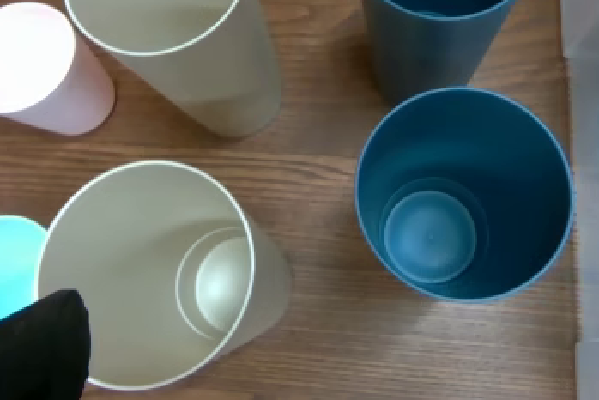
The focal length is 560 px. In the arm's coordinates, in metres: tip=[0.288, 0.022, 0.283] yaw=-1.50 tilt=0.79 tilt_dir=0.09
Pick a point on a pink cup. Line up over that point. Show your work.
Pink cup: at (31, 67)
Where the gripper would land: (372, 318)
Offset right in the picture: about -0.226 m
Offset up in the picture: about 0.153 m
Picture right, in the arm's axes = (cos(yaw), sin(yaw)) = (cos(-1.50), sin(-1.50)) = (0.071, -0.997)
Picture up, in the arm's axes = (-sin(yaw), cos(yaw)) = (0.997, 0.071)
Move = offset right * picture right + offset up * picture up = -0.226 * (0.071, -0.997) + 0.153 * (0.997, 0.071) = (0.136, 0.236) m
Goal = tip + move = (0.288, 0.022) + (0.136, 0.236) = (0.424, 0.258) m
Distance to move = sqrt(0.136^2 + 0.236^2) = 0.272 m
Lined up before the move (within 0.02 m)? 0.272 >= 0.02, so no
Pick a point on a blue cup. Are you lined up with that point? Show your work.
Blue cup: at (464, 194)
Where the gripper would land: (372, 318)
Offset right in the picture: about 0.061 m
Offset up in the picture: about 0.079 m
Picture right, in the arm's axes = (cos(yaw), sin(yaw)) = (cos(-1.50), sin(-1.50)) = (0.071, -0.997)
Picture up, in the arm's axes = (-sin(yaw), cos(yaw)) = (0.997, 0.071)
Move = offset right * picture right + offset up * picture up = 0.061 * (0.071, -0.997) + 0.079 * (0.997, 0.071) = (0.083, -0.055) m
Goal = tip + move = (0.288, 0.022) + (0.083, -0.055) = (0.371, -0.033) m
Distance to move = sqrt(0.083^2 + (-0.055)^2) = 0.100 m
Lined up (within 0.02 m)? 0.100 >= 0.02, so no
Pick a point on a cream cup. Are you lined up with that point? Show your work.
Cream cup: at (150, 275)
Where the gripper would land: (372, 318)
Offset right in the picture: about -0.132 m
Offset up in the picture: about 0.022 m
Picture right, in the arm's axes = (cos(yaw), sin(yaw)) = (cos(-1.50), sin(-1.50)) = (0.071, -0.997)
Picture up, in the arm's axes = (-sin(yaw), cos(yaw)) = (0.997, 0.071)
Move = offset right * picture right + offset up * picture up = -0.132 * (0.071, -0.997) + 0.022 * (0.997, 0.071) = (0.013, 0.133) m
Goal = tip + move = (0.288, 0.022) + (0.013, 0.133) = (0.301, 0.155) m
Distance to move = sqrt(0.013^2 + 0.133^2) = 0.134 m
Lined up (within 0.02 m)? 0.134 >= 0.02, so no
